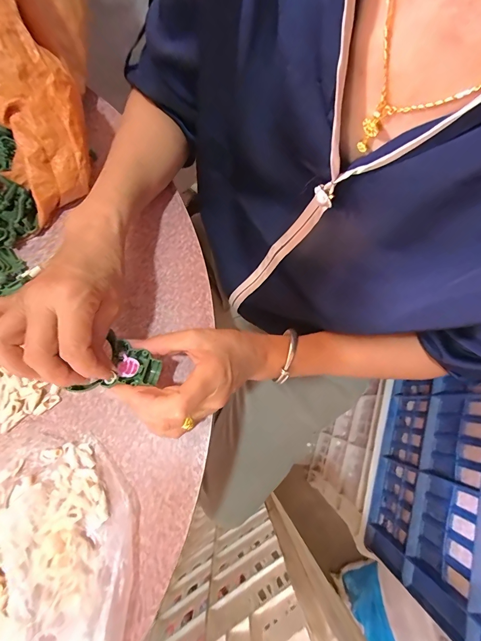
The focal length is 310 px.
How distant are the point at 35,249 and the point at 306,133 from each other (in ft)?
1.021

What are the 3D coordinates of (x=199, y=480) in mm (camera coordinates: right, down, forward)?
(-39, 150, 290)

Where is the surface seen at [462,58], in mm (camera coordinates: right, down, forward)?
(102, -120, 142)

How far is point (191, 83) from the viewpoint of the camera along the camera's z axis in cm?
27.8

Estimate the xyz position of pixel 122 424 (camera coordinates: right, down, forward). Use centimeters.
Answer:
(-11.6, 10.2, 30.4)

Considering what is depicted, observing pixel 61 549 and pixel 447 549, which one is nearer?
pixel 61 549

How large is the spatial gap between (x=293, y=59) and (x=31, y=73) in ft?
0.780

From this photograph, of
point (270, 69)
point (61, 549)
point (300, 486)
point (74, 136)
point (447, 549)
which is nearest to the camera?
point (270, 69)

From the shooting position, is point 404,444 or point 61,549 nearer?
point 61,549

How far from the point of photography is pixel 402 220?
0.207m

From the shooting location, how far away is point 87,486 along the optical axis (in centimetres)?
28.0

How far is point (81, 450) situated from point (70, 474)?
0.069 feet

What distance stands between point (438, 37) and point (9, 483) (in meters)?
0.432

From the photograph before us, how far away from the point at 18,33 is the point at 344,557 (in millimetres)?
1247

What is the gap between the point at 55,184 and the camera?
336mm

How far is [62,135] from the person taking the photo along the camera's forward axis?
1.035 feet

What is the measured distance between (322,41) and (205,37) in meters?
0.113

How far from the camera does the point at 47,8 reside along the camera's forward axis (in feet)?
1.074

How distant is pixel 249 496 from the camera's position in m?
0.513

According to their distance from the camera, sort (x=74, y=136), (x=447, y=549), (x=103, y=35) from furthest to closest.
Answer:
(x=103, y=35) → (x=447, y=549) → (x=74, y=136)

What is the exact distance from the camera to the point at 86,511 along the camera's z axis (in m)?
0.274

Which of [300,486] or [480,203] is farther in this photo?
[300,486]

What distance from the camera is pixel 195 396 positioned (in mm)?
226
